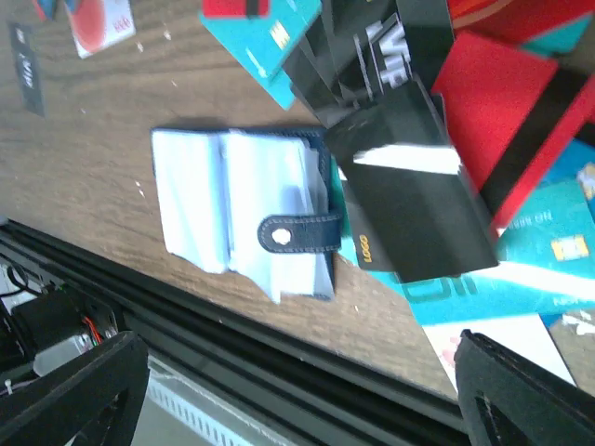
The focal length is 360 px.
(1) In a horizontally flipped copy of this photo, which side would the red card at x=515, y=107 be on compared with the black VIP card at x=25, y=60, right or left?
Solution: Left
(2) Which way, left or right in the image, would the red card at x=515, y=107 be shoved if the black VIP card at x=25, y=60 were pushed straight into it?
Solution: Right
